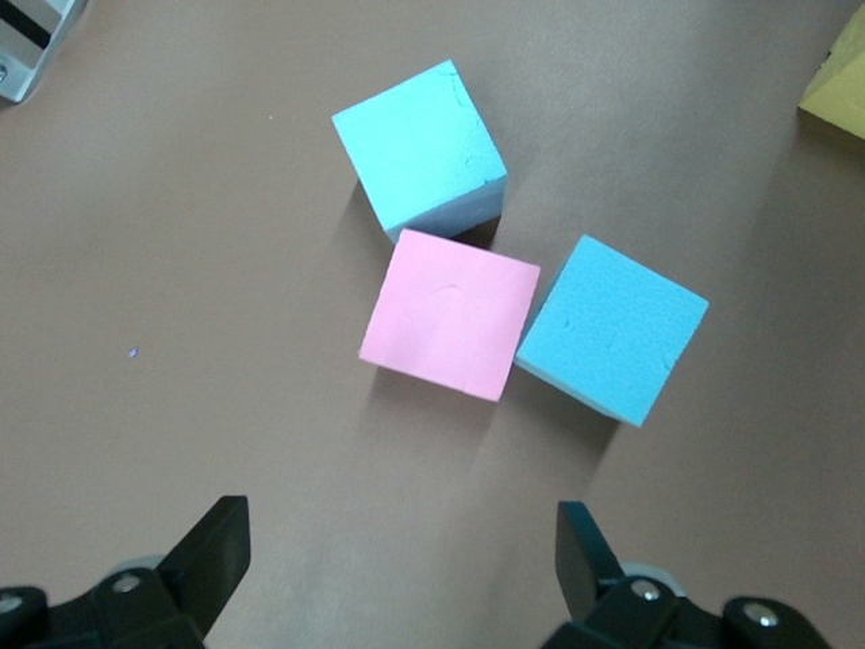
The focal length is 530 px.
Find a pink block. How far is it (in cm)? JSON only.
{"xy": [452, 307], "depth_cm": 22.3}
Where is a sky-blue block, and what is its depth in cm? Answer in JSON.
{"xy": [608, 337], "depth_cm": 21.6}
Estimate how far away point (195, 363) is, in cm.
29.3
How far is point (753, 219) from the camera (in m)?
0.274
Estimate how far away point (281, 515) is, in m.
0.282
